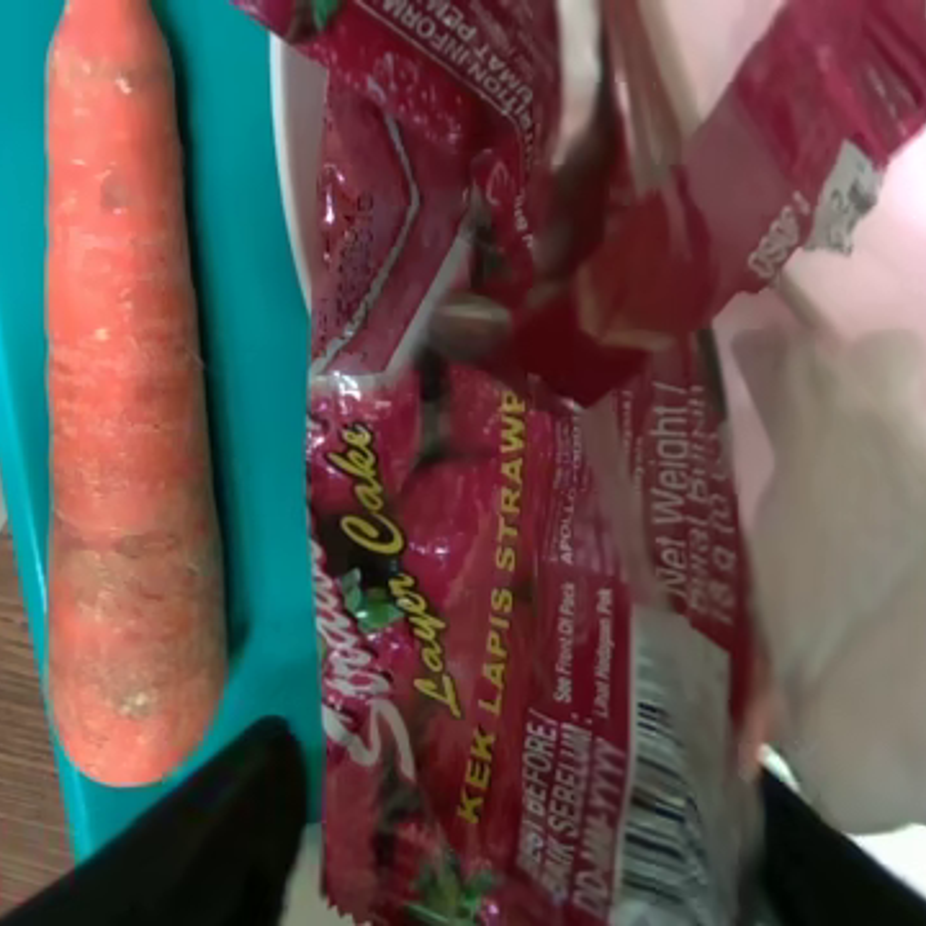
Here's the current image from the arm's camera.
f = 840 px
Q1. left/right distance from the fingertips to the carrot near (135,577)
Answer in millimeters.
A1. left by 54 millimeters

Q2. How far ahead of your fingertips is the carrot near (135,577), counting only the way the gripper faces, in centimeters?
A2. ~3.5 centimeters

